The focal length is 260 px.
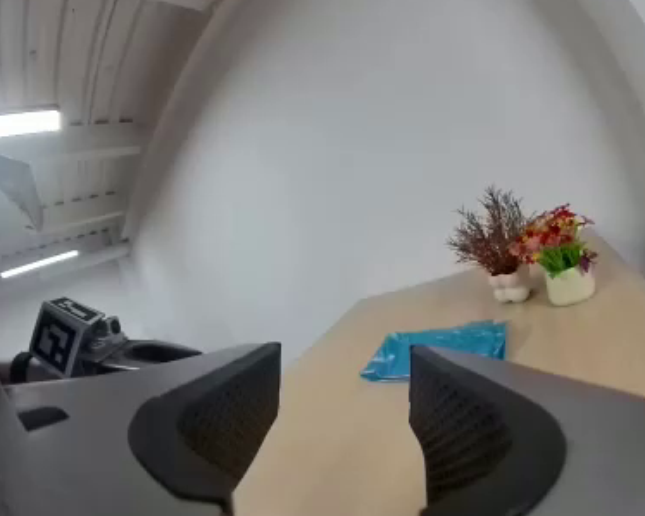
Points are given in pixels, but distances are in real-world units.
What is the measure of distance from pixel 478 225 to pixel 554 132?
0.479 m

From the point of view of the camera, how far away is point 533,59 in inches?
20.66

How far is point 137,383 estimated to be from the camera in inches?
2.65

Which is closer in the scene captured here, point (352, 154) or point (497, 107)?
point (497, 107)

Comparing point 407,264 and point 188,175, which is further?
point 188,175

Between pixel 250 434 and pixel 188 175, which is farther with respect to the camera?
pixel 188 175

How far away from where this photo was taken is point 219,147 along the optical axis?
5.275ft

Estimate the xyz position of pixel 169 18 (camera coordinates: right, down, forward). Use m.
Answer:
(-1.165, -1.664, 1.253)

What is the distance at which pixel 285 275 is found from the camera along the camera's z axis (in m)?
1.620

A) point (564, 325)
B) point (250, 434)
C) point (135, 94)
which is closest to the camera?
point (250, 434)

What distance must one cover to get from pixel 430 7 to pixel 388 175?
2.258ft

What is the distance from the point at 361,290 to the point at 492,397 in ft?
4.114

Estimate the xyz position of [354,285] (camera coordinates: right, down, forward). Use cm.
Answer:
(16.0, 14.2, 131.6)

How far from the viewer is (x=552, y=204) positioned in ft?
2.193

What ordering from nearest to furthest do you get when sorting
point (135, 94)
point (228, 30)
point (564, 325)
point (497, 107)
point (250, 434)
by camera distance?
point (250, 434), point (564, 325), point (497, 107), point (228, 30), point (135, 94)

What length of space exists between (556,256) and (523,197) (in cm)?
44.3

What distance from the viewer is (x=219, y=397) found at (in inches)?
3.07

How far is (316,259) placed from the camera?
1.416m

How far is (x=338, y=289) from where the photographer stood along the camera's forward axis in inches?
54.69

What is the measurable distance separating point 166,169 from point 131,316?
357.2cm

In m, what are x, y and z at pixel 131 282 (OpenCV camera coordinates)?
(-3.535, 0.553, 4.349)

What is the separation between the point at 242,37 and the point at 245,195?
997 mm

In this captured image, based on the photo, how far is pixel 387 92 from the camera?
0.870m
